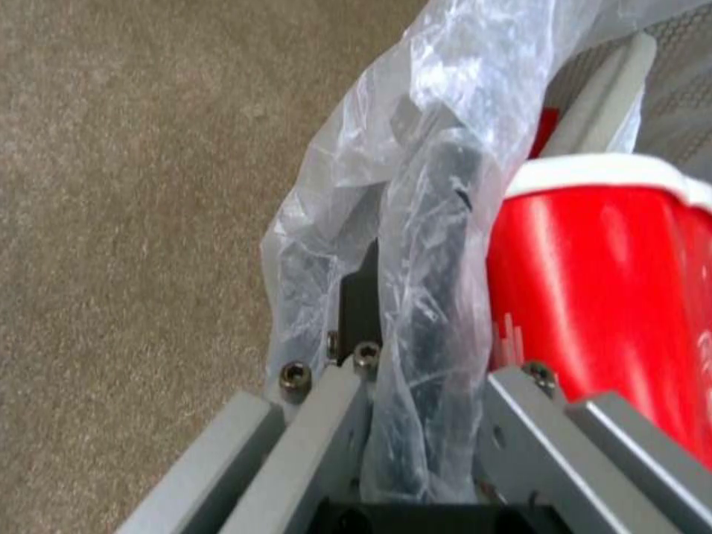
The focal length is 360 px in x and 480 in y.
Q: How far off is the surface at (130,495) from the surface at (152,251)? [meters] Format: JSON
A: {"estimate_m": 0.150}
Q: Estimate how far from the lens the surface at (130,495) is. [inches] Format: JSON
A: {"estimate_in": 10.8}
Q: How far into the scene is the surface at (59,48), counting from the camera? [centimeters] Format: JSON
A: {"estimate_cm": 33.6}
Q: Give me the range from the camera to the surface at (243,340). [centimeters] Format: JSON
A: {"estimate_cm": 33.9}
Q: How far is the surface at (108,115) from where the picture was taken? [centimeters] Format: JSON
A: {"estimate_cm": 33.8}
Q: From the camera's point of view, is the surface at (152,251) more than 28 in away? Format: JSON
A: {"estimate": false}
